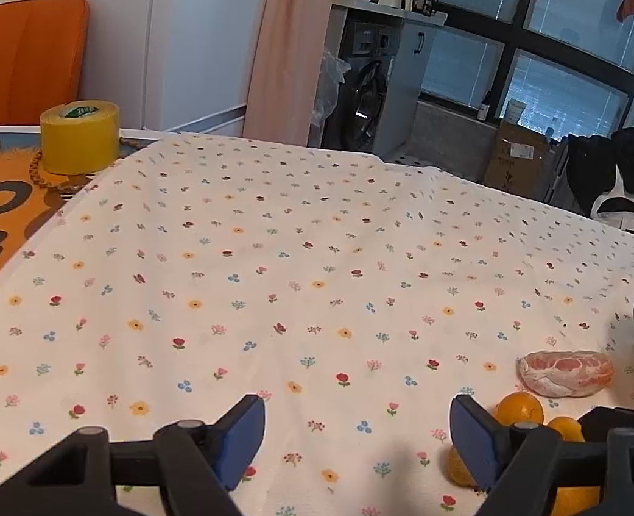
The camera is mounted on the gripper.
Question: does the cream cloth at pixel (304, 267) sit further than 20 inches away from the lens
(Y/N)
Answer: N

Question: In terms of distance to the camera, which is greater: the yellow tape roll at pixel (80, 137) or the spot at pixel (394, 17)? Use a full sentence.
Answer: Looking at the yellow tape roll at pixel (80, 137) and the spot at pixel (394, 17), the one further back is the spot at pixel (394, 17).

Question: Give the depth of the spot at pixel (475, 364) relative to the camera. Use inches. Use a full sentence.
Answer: The camera sees the spot at pixel (475, 364) at a depth of 9.7 inches.

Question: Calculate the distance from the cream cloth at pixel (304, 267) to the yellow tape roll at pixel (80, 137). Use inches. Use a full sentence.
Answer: Going straight from the cream cloth at pixel (304, 267) to the yellow tape roll at pixel (80, 137) covers 9.6 inches.

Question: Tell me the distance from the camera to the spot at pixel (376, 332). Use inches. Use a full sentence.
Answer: In camera coordinates, the spot at pixel (376, 332) has a depth of 10.1 inches.

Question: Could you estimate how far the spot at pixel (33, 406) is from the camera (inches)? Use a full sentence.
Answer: The spot at pixel (33, 406) is at a depth of 6.7 inches.

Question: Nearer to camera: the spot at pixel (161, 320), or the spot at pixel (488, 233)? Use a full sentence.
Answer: Depth-wise, of the spot at pixel (161, 320) and the spot at pixel (488, 233), the nearer is the spot at pixel (161, 320).

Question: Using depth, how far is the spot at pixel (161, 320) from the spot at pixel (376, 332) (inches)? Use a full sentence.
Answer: Measured point to point, the spot at pixel (161, 320) and the spot at pixel (376, 332) are 4.8 inches apart.

